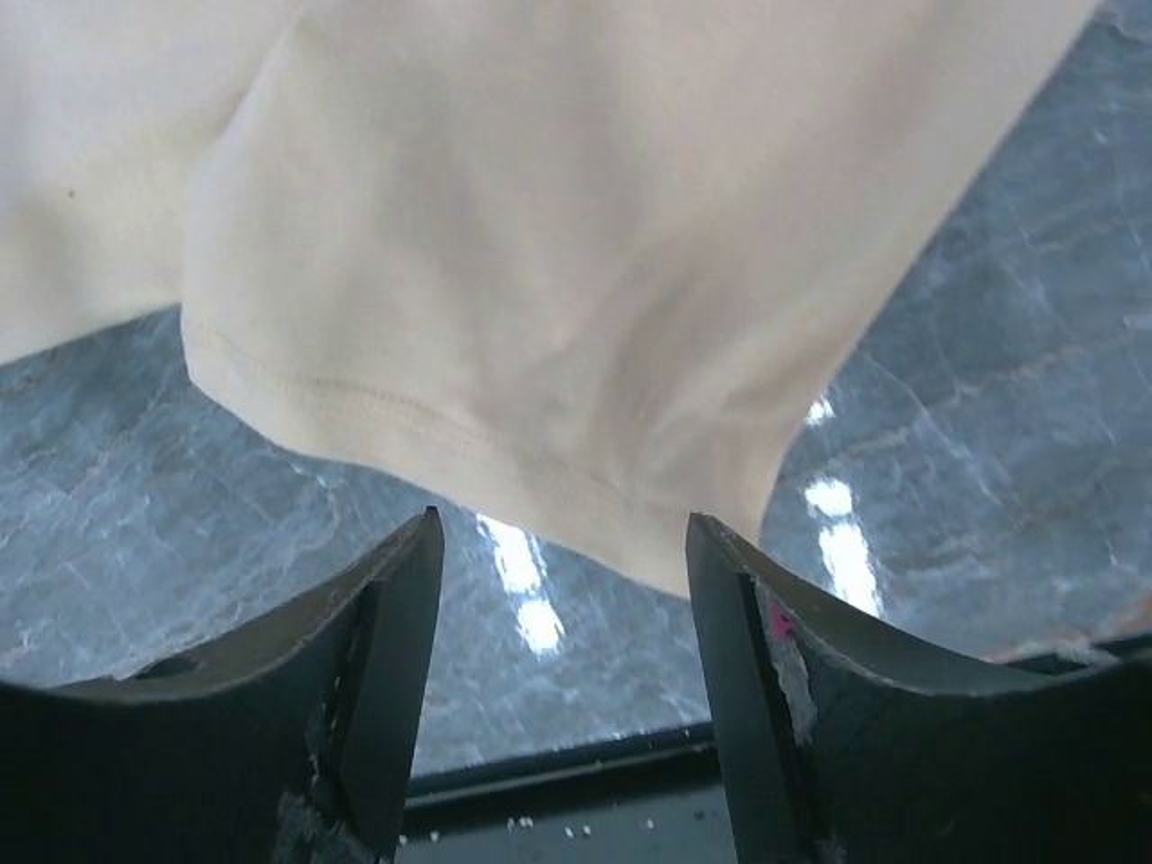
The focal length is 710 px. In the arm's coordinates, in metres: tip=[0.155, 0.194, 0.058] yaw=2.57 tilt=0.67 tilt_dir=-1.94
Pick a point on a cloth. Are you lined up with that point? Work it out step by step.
Cloth: at (542, 260)
Spot straight below the gripper: (592, 473)
Offset right in the picture ≈ -0.013 m
Offset up in the picture ≈ 0.057 m
Picture right, in the arm's axes = (cos(yaw), sin(yaw)) = (cos(2.57), sin(2.57)) = (-0.841, 0.541)
Picture up, in the arm's axes = (-sin(yaw), cos(yaw)) = (-0.541, -0.841)
Move = offset right * picture right + offset up * picture up = -0.013 * (-0.841, 0.541) + 0.057 * (-0.541, -0.841) = (-0.020, -0.055) m
Target = tip + move = (0.155, 0.194) + (-0.020, -0.055) = (0.135, 0.139) m
Distance to move = sqrt((-0.020)^2 + (-0.055)^2) = 0.059 m
Lined up (within 0.02 m)? 0.059 >= 0.02, so no
